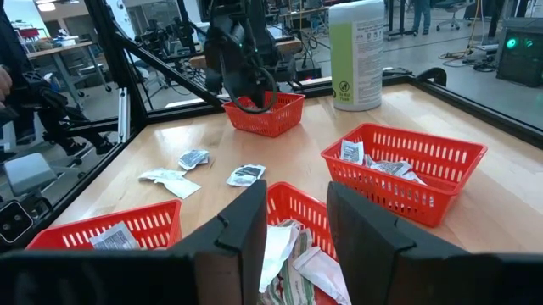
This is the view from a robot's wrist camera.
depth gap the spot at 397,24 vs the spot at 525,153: 364.6cm
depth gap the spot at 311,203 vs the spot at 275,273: 5.2cm
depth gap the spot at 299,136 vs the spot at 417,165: 16.8cm
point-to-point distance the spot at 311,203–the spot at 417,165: 18.4cm
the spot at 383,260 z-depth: 6.5cm
